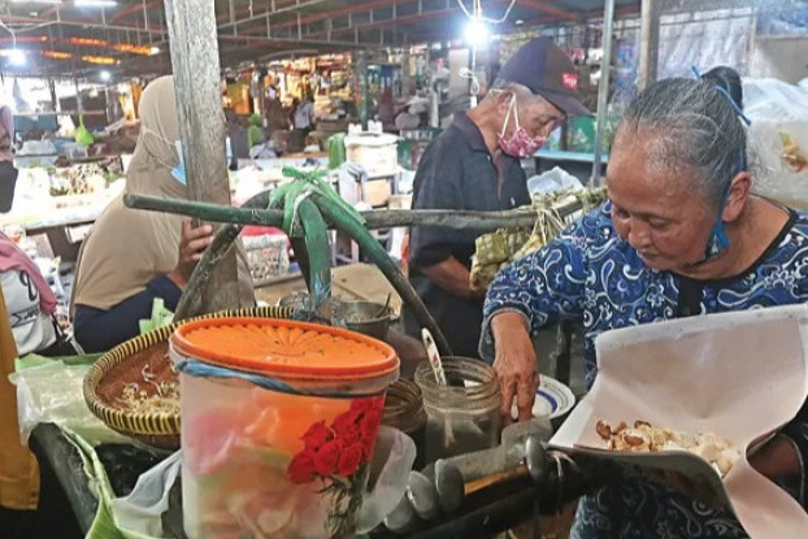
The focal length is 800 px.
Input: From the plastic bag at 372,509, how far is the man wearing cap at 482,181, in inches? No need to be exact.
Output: About 53 inches.
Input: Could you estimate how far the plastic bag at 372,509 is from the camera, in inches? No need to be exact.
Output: About 33 inches.
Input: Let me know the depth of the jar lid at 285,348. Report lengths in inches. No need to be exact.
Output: About 30 inches.
